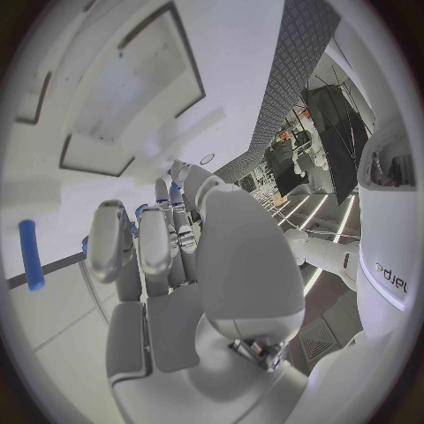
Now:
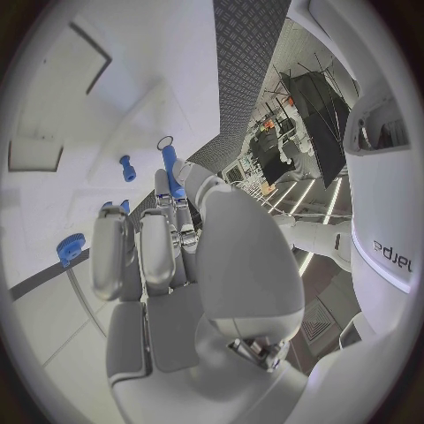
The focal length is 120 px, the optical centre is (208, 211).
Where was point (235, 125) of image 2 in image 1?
[261, 143]
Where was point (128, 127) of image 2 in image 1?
[183, 144]
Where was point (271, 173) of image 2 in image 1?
[284, 184]
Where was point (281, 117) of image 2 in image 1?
[297, 128]
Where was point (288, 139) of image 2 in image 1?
[303, 151]
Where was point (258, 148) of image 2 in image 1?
[272, 158]
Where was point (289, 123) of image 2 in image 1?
[305, 135]
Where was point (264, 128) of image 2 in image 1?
[280, 139]
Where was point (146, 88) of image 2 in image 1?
[208, 114]
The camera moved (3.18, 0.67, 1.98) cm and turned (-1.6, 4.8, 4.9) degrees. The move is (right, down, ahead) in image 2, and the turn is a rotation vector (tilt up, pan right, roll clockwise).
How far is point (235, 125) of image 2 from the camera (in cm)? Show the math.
In image 1: (261, 143)
Lens distortion: too large to triangulate
Estimated depth ~ 23.2 cm
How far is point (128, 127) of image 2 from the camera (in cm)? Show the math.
In image 1: (183, 144)
Lens distortion: too large to triangulate
Estimated depth ~ 7.9 cm
